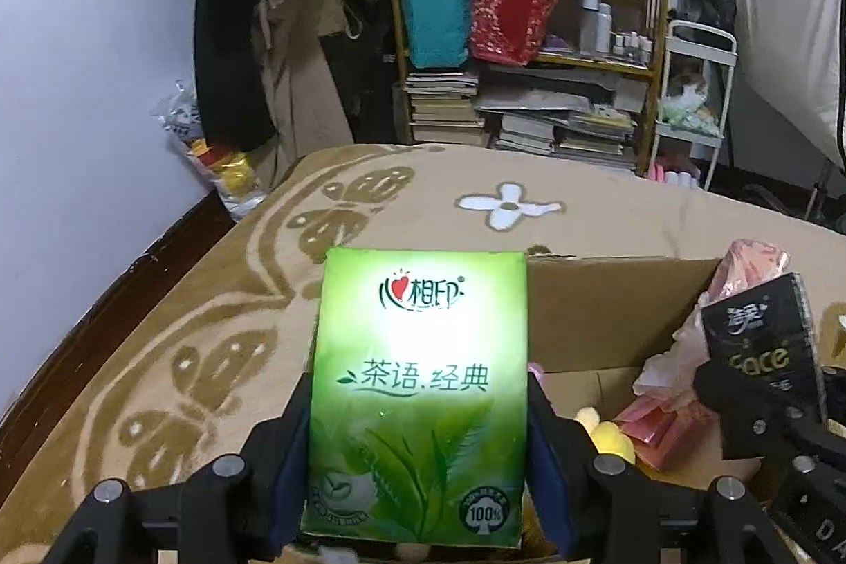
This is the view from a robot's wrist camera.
The breadth of the green tissue pack at pixel [418, 416] is about 4.9 centimetres.
The green tissue pack at pixel [418, 416] has a depth from the camera of 9.1 centimetres.
Between the beige blanket at pixel [214, 363] and the white cart at pixel [675, 44], the more distant from the lens is the white cart.
